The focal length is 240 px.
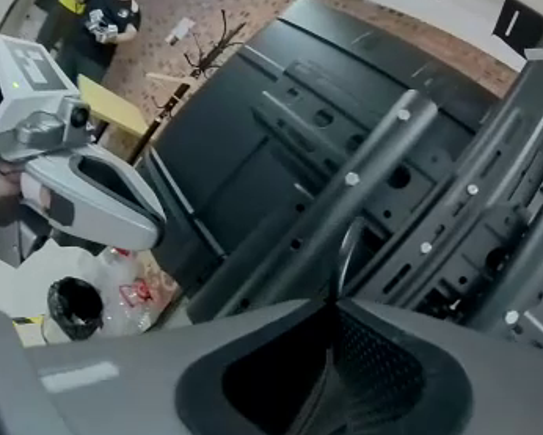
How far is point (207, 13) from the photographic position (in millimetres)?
1753

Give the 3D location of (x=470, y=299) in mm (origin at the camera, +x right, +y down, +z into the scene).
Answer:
(209, 99, 199)

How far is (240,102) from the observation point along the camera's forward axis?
461 mm

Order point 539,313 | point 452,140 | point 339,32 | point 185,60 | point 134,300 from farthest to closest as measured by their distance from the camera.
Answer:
1. point 185,60
2. point 134,300
3. point 339,32
4. point 452,140
5. point 539,313

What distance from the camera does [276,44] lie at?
45.9 cm

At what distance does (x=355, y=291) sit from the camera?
0.25m

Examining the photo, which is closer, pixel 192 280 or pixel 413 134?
pixel 413 134

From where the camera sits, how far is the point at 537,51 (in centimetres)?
14.5

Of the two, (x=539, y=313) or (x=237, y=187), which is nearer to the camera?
(x=539, y=313)

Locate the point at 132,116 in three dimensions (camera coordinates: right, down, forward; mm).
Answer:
(-1121, -737, 1732)

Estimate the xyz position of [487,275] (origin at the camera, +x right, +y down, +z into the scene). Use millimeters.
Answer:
(230, 74, 192)

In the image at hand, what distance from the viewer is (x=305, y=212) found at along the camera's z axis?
0.25 meters

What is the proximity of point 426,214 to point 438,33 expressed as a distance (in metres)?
1.35

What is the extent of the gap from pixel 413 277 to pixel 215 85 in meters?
0.54

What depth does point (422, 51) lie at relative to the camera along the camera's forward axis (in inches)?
12.96

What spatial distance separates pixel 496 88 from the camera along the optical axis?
0.69 m

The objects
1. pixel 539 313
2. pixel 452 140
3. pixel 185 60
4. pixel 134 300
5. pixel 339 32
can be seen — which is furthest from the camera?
pixel 185 60

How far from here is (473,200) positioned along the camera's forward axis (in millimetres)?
199

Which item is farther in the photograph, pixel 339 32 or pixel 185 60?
pixel 185 60

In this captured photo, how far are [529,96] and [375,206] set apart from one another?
25.9 centimetres

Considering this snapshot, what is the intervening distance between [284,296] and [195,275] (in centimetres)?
23.5

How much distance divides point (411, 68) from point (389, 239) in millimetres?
333

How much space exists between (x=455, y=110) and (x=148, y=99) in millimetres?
2239
